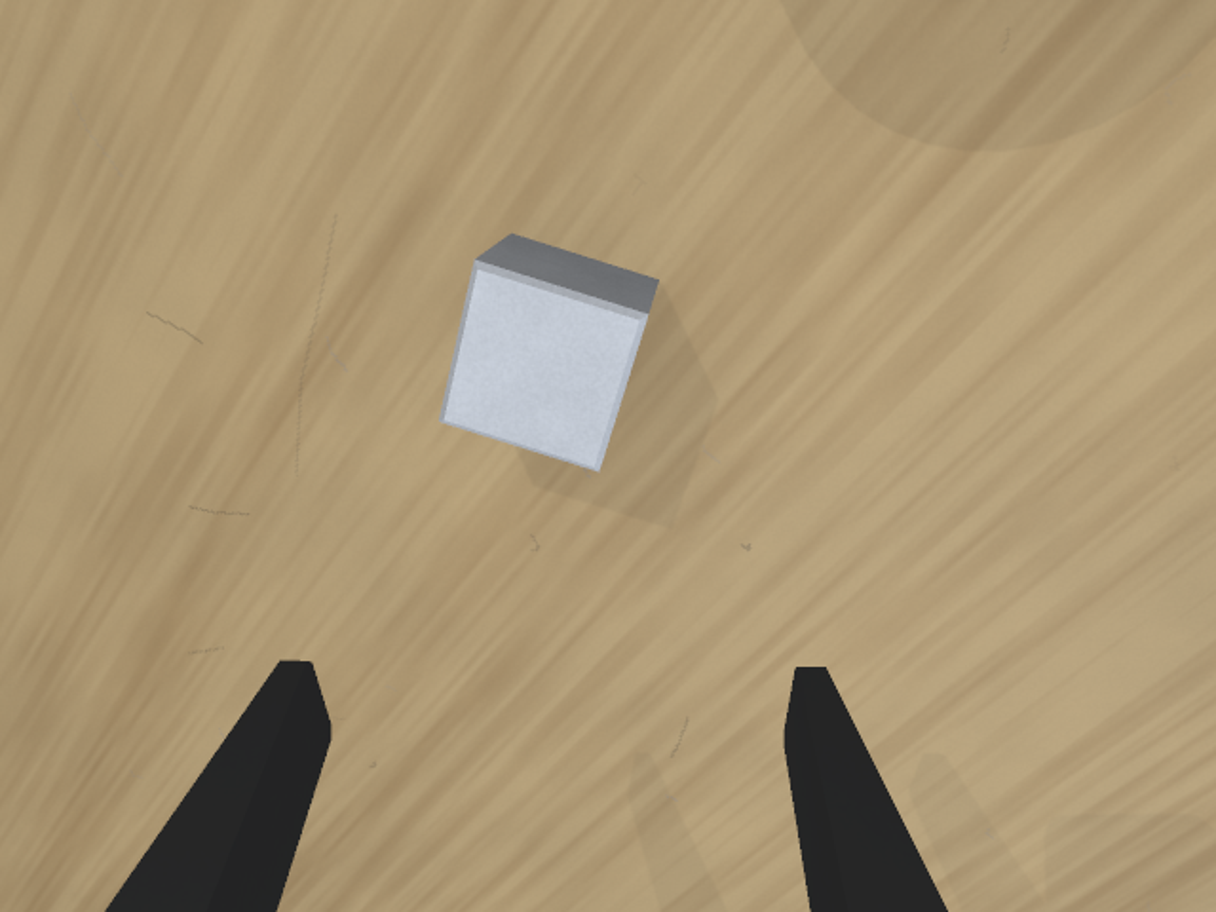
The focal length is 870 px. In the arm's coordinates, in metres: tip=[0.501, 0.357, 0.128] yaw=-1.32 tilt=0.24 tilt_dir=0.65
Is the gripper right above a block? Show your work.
Block: at (546, 348)
Spot straight below the gripper: (621, 447)
Error right in the image ≈ -0.011 m
Error up in the image ≈ 0.034 m
Image right, in the arm's axes = (cos(yaw), sin(yaw)) = (cos(-1.32), sin(-1.32)) = (0.248, -0.969)
Image up, in the arm's axes = (-sin(yaw), cos(yaw)) = (0.969, 0.248)
Move = error right * image right + error up * image up = -0.011 * (0.248, -0.969) + 0.034 * (0.969, 0.248) = (0.030, 0.019) m
Target = tip + move = (0.501, 0.357) + (0.030, 0.019) = (0.531, 0.376) m
Length of the move = sqrt(0.030^2 + 0.019^2) = 0.036 m
Lined up (within 0.02 m)? 0.036 >= 0.02, so no
